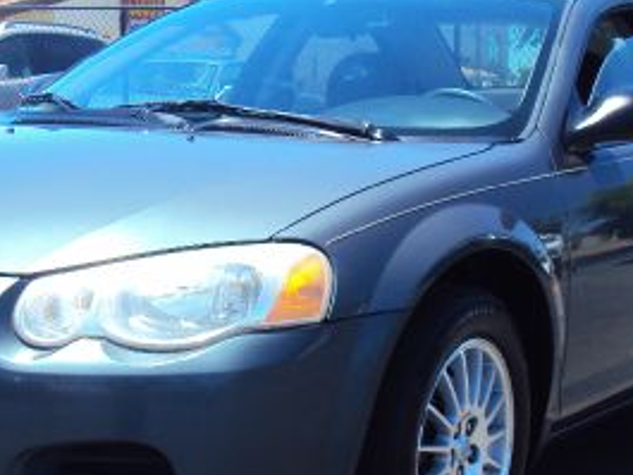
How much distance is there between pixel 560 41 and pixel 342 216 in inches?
55.1

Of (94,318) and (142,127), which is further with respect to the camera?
(142,127)

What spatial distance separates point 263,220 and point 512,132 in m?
1.10

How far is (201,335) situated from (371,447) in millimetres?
528

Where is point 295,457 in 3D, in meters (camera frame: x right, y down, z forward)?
(-0.05, 0.46, 3.19)

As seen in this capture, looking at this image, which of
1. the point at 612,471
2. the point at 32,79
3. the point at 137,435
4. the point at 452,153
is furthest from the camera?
the point at 32,79

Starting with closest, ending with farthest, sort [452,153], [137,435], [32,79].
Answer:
[137,435], [452,153], [32,79]

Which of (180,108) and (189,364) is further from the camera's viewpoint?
(180,108)

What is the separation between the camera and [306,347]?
126 inches

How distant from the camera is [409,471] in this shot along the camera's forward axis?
3456mm

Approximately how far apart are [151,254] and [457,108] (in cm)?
137

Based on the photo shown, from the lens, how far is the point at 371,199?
3.51 m

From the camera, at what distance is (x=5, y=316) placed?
3133 mm

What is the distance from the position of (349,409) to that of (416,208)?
55 centimetres

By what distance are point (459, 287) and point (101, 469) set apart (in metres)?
1.05

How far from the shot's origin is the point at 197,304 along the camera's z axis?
3.17 m

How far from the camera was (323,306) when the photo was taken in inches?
128

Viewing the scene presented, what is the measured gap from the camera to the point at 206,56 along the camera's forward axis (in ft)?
15.9

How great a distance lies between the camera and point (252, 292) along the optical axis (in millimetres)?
3189

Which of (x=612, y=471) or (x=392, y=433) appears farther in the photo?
(x=612, y=471)

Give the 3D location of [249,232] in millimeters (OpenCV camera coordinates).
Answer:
(-144, -10, 3280)

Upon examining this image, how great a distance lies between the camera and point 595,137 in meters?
4.27

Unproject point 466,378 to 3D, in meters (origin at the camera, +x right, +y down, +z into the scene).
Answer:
(0.37, 0.34, 3.74)
